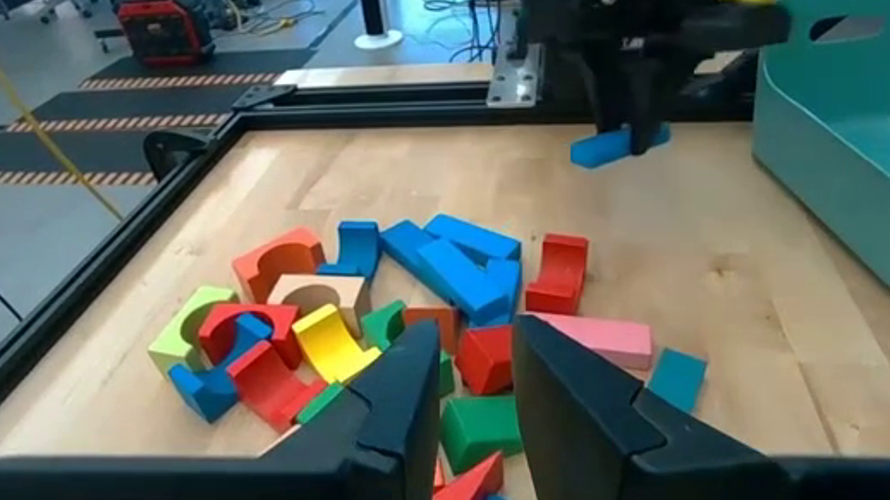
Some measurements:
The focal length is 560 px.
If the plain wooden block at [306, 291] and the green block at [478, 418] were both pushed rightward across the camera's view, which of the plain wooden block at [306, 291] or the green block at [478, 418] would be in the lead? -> The green block
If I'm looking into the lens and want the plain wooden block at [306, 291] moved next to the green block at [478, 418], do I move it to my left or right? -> Left
